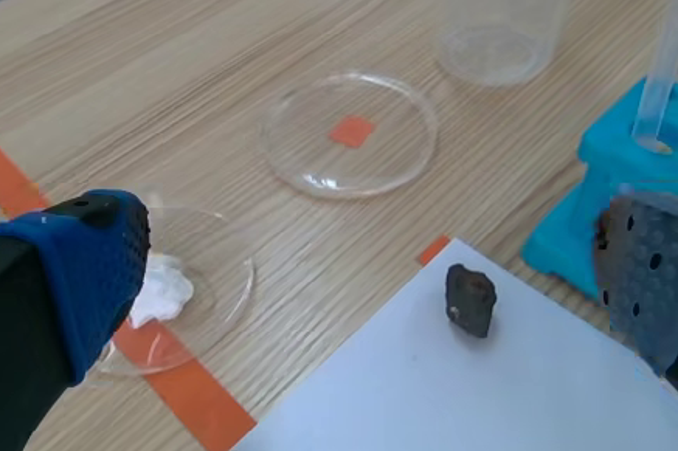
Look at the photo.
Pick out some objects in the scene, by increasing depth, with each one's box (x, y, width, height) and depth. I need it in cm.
dark rock: [445, 263, 51, 75]; 22.9 cm
white cotton ball: [130, 251, 64, 76]; 25.0 cm
clear petri dish: [96, 205, 158, 170]; 27.7 cm
clear petri dish: [261, 71, 177, 127]; 32.2 cm
orange tape strip: [329, 116, 46, 33]; 32.2 cm

